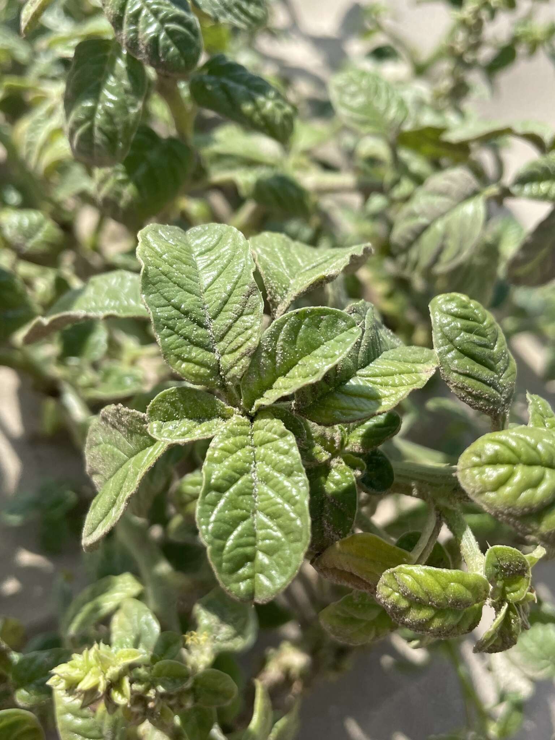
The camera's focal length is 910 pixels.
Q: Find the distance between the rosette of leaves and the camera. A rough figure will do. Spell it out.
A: Sixteen centimetres.
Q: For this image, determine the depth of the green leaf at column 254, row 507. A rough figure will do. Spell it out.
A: Fourteen centimetres.
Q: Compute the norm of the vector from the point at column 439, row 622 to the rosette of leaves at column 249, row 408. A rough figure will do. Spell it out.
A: Five centimetres.
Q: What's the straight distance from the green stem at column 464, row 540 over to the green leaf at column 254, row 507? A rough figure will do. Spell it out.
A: Four centimetres.
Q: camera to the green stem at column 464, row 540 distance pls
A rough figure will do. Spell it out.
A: Sixteen centimetres.
